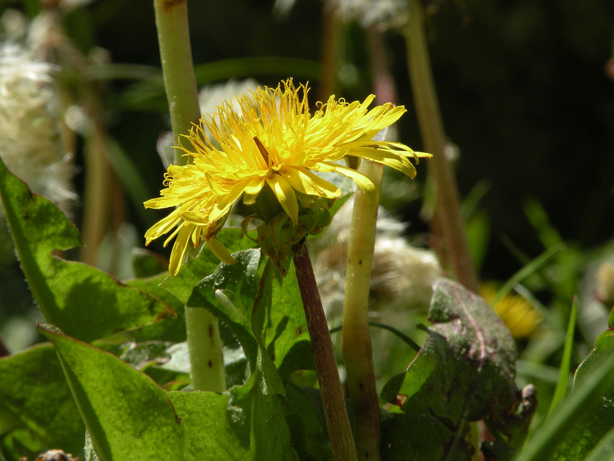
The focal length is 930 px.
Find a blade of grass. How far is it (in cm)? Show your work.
Pixel: (564, 361)
Opposite edges: (549, 417), (576, 297)
Apparent size = √((576 − 549)² + (417 − 297)²) = 123 px
Actual size ≈ 1.9 cm
Depth = focal length × actual size / apparent size = 930 × 1.9 / 123 = 14.4 cm
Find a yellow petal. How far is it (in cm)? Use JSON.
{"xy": [385, 159], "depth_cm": 12.0}
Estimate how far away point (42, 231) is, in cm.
14.3
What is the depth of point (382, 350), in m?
0.22
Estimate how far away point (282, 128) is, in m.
0.12
